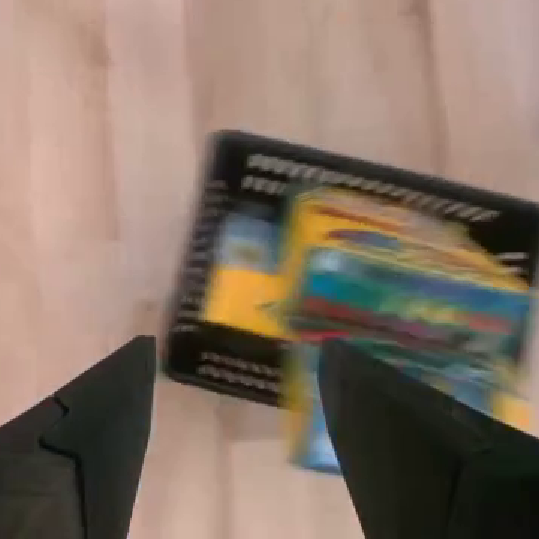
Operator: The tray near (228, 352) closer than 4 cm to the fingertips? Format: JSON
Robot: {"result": false}
